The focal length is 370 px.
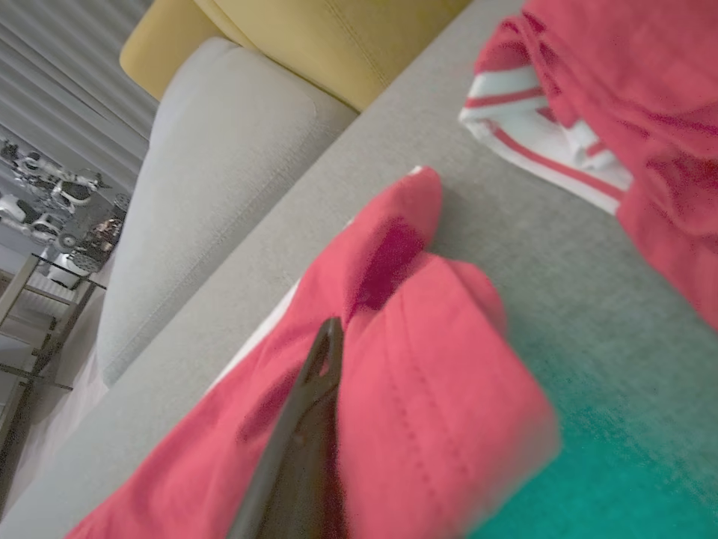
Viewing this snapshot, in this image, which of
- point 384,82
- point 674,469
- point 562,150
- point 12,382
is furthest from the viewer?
point 12,382

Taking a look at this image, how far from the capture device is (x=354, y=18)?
0.365m

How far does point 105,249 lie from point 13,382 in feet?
3.842

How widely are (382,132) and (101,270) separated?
10.805 ft

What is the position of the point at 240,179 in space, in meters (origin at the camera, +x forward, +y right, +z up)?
(0.490, -0.156, 0.118)

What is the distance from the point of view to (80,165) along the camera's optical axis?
3032 mm

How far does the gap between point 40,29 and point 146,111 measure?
2.724 feet

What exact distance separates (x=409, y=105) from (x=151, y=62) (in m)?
2.688

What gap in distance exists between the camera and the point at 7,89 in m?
2.613

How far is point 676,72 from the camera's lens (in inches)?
3.65

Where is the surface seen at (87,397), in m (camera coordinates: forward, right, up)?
(1.551, -1.227, -0.573)

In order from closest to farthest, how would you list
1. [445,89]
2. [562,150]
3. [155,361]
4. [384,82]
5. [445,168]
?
[562,150], [445,168], [445,89], [155,361], [384,82]

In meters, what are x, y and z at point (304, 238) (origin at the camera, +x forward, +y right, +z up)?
(0.234, -0.035, 0.019)

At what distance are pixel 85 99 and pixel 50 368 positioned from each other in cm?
207.6

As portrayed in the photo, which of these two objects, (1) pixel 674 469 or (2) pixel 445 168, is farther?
(2) pixel 445 168

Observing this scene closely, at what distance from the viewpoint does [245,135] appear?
546mm

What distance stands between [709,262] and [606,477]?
0.056 meters

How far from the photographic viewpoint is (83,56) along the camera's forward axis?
2.731m

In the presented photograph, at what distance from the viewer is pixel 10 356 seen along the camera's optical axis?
217.4cm

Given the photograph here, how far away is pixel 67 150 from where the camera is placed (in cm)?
294.3

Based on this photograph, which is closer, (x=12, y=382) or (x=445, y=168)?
(x=445, y=168)

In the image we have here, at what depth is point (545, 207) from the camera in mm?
135
